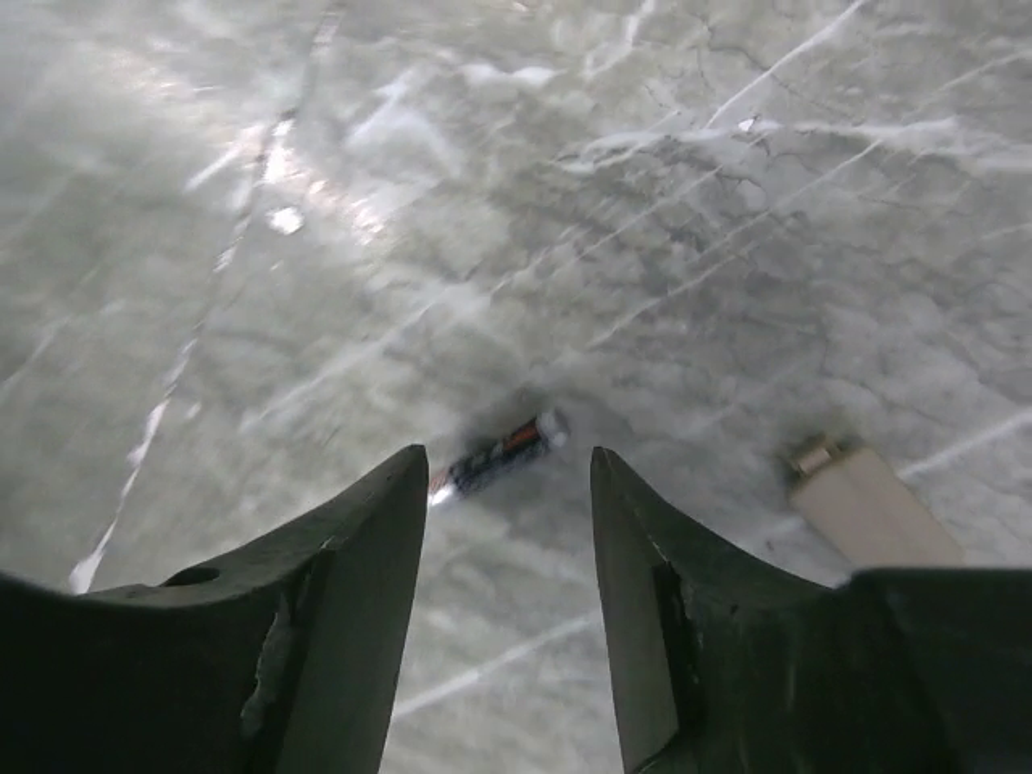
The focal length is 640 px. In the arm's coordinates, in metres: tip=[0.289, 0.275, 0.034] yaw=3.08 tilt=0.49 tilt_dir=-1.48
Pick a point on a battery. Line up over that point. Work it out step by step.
Battery: at (545, 431)
Where the gripper would land: (513, 428)
Offset right in the picture ~ 0.008 m
Offset up in the picture ~ -0.001 m
Picture right, in the arm's axes = (cos(yaw), sin(yaw)) = (cos(3.08), sin(3.08)) = (-0.998, 0.062)
Picture up, in the arm's axes = (-sin(yaw), cos(yaw)) = (-0.062, -0.998)
Move = offset right * picture right + offset up * picture up = 0.008 * (-0.998, 0.062) + (-0.001) * (-0.062, -0.998) = (-0.008, 0.001) m
New position = tip + move = (0.289, 0.275) + (-0.008, 0.001) = (0.281, 0.276) m
Length of the move = sqrt((-0.008)**2 + 0.001**2) = 0.008 m
Lined up already (within 0.02 m)? 0.008 < 0.02, so yes
